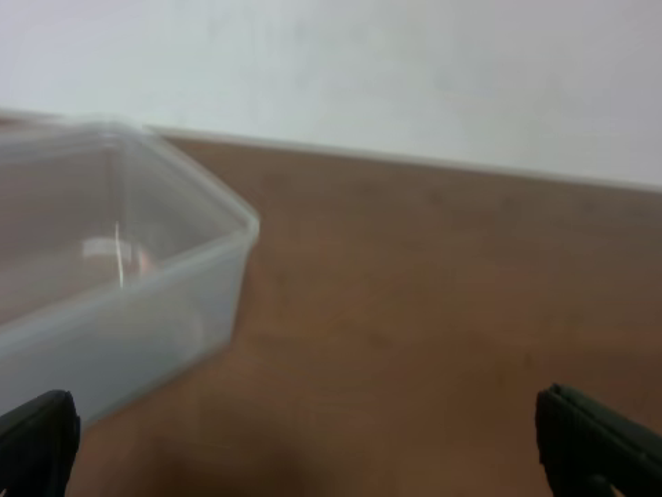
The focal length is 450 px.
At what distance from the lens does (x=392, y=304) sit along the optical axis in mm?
377

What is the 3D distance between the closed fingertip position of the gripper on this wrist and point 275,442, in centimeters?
18.3

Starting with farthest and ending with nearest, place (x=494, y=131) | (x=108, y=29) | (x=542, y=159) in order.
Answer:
(x=542, y=159) > (x=494, y=131) > (x=108, y=29)

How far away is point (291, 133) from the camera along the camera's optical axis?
1.924 ft

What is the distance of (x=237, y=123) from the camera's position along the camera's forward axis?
22.29 inches

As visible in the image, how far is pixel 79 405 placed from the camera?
230 mm

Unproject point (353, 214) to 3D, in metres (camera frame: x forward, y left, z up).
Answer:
(0.484, -0.024, 0.036)

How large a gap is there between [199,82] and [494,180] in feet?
1.369

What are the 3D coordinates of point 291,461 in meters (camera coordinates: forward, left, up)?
(0.250, 0.022, -0.120)

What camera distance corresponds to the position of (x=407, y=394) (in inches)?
11.99

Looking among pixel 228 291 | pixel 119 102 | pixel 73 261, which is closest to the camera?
pixel 228 291

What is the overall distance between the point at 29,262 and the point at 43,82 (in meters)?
0.286

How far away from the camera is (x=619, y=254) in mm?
532

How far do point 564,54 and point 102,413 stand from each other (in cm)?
65.5

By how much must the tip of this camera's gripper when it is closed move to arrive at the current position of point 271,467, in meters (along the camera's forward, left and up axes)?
(0.150, 0.030, -0.087)

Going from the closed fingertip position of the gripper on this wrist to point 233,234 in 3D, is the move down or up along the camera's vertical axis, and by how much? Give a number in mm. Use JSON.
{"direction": "up", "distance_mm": 42}

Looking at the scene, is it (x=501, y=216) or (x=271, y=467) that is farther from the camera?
(x=501, y=216)

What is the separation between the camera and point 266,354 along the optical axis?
30.8 cm

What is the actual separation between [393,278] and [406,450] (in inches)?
6.62

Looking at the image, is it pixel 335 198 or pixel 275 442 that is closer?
pixel 275 442

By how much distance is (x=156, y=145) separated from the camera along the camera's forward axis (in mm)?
314

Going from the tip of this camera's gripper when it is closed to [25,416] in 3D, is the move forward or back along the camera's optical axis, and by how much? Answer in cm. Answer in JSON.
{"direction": "back", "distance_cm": 1.7}

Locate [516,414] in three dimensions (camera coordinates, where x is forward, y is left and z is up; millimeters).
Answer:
(309, -128, -114)

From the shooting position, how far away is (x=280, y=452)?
254 mm

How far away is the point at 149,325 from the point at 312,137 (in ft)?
1.362

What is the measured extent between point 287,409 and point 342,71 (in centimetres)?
42.0
